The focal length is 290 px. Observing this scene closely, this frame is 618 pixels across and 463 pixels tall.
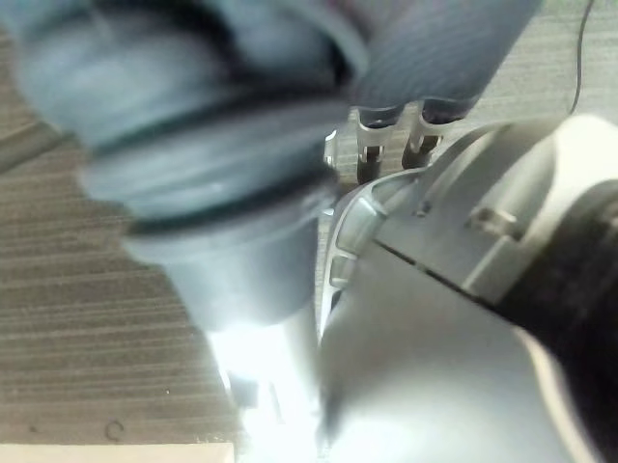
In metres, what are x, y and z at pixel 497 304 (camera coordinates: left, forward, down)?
(-0.062, 0.092, 0.019)

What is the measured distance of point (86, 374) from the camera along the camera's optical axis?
22.32 inches

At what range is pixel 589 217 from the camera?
0.272ft

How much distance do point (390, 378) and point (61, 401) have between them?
0.73 metres

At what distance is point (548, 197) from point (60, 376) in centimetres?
77.6

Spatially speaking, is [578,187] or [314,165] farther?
[578,187]

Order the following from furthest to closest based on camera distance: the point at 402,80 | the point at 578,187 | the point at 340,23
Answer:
the point at 578,187, the point at 402,80, the point at 340,23

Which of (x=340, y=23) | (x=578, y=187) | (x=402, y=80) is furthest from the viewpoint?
(x=578, y=187)

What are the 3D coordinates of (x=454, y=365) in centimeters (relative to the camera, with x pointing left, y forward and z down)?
(-4.9, 9.3, 3.9)

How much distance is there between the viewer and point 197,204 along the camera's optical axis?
6.0cm

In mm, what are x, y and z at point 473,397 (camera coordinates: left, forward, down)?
(-47, 79, 42)

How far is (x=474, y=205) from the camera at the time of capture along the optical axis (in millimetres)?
116

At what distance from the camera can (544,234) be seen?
0.09 metres

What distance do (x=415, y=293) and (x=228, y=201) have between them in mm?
96

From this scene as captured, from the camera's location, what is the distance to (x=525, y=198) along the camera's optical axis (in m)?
0.10

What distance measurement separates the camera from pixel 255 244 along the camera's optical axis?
0.07m

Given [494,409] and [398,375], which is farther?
[398,375]

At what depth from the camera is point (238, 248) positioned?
0.07 metres

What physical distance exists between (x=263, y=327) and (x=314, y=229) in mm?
34

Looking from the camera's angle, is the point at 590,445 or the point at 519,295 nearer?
the point at 590,445

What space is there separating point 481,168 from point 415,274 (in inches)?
2.15

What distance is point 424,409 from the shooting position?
0.315 feet

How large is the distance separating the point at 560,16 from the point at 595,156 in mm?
711
